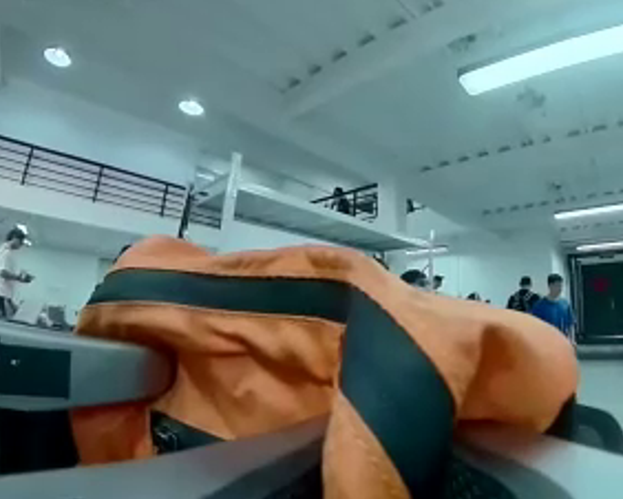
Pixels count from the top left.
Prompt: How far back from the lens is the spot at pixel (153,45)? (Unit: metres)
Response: 2.18 m

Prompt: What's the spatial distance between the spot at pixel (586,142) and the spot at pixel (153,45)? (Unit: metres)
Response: 3.90 m

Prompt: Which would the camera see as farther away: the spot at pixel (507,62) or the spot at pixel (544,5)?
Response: the spot at pixel (507,62)

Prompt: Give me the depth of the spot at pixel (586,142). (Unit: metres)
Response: 2.49 m

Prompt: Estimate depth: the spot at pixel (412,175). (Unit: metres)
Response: 3.77 m

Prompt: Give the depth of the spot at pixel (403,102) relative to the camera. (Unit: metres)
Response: 2.57 m

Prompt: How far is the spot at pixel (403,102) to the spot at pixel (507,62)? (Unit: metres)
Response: 1.19 m

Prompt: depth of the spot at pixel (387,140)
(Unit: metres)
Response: 3.25 m

